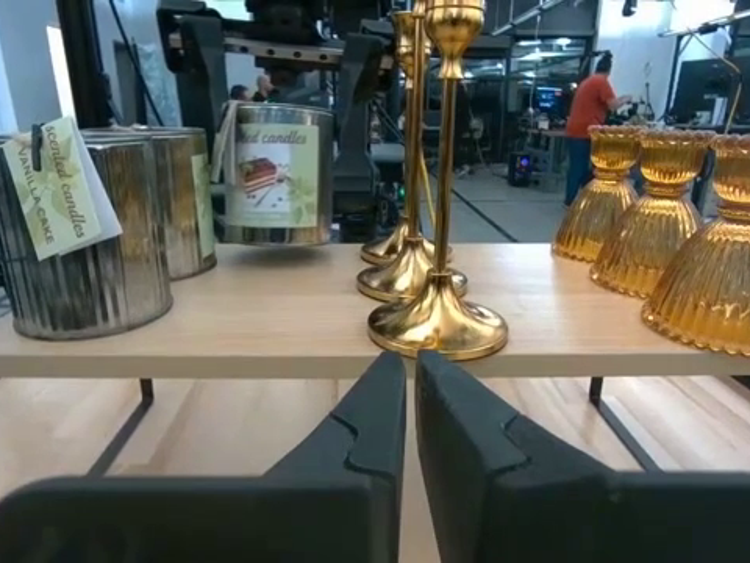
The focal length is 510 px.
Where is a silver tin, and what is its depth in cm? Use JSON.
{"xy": [271, 114], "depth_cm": 31.4}
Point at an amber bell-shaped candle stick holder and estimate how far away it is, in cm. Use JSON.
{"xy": [727, 305], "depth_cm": 23.4}
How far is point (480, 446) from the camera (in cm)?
6.8
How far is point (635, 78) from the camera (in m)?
4.10
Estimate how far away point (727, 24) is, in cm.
378.1
